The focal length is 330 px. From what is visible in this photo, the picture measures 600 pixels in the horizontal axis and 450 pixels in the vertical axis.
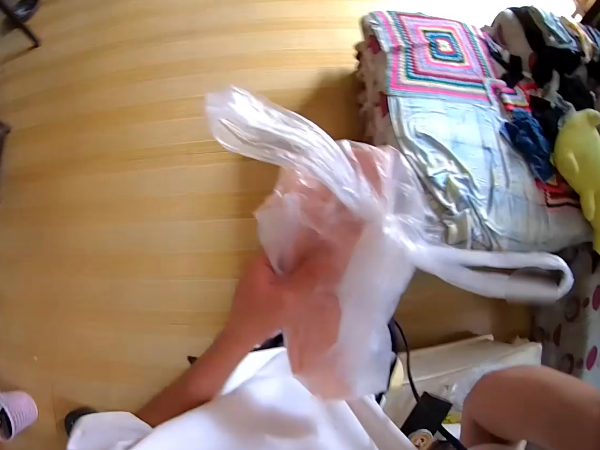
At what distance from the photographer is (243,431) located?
28.5 cm

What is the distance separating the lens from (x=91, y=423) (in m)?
0.277

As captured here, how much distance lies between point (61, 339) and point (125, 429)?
141.4 centimetres

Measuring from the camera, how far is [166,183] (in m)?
1.465

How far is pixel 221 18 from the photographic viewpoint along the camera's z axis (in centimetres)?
164.4

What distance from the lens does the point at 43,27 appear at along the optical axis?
1.493 metres

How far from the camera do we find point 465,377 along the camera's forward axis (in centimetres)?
88.0

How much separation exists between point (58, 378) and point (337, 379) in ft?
5.599

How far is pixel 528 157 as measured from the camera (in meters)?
1.080

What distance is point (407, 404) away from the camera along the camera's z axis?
2.946ft

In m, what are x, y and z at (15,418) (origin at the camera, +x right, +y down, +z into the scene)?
(-1.334, 1.046, 0.996)

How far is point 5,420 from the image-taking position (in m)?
0.964

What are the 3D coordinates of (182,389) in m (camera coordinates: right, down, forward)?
(-0.117, 0.182, 0.312)

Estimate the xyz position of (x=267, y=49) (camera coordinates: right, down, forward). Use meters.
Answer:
(-0.143, -0.971, 1.665)
